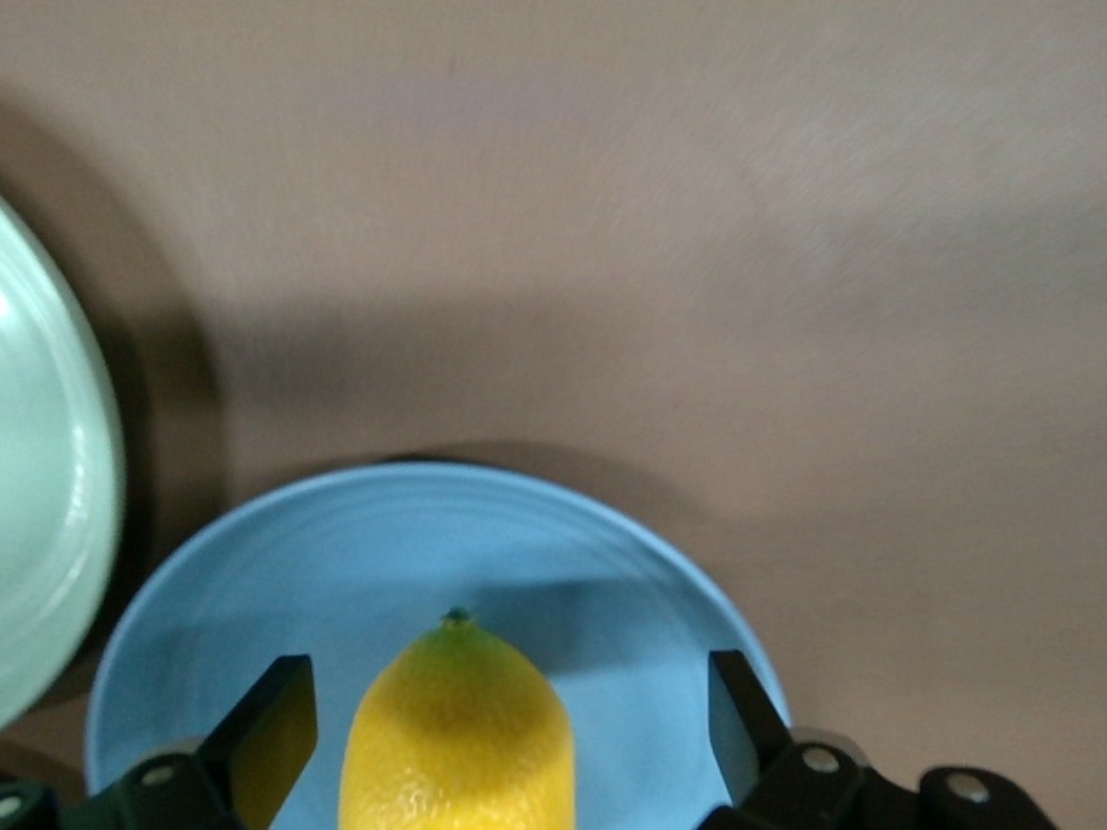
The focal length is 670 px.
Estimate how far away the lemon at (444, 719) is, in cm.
16.6
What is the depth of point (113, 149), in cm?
17.6
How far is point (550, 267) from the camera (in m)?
0.180
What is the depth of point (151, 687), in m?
0.187
